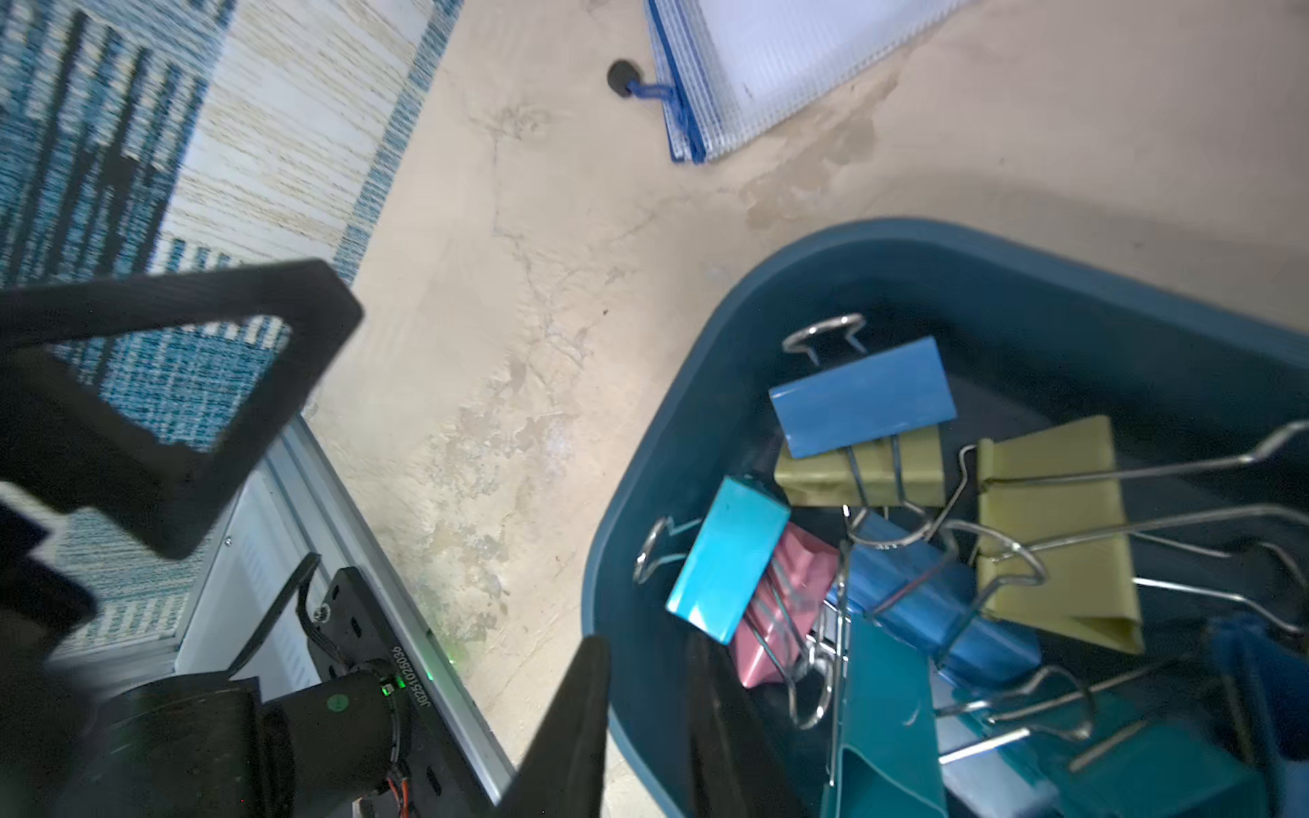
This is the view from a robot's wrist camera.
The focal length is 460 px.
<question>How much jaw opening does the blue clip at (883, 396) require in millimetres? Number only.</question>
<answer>24</answer>
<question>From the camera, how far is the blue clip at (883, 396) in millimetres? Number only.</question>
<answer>144</answer>
